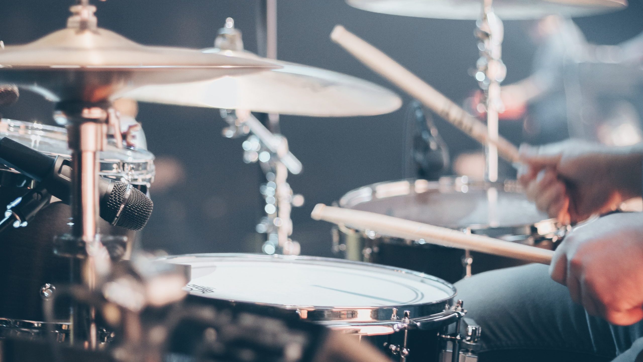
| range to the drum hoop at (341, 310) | 39.2 in |
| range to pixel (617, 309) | 39.8 in |
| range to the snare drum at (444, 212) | 62.2 in |
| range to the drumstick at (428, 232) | 46.3 in |
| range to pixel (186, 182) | 89.0 in |
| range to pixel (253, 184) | 93.1 in |
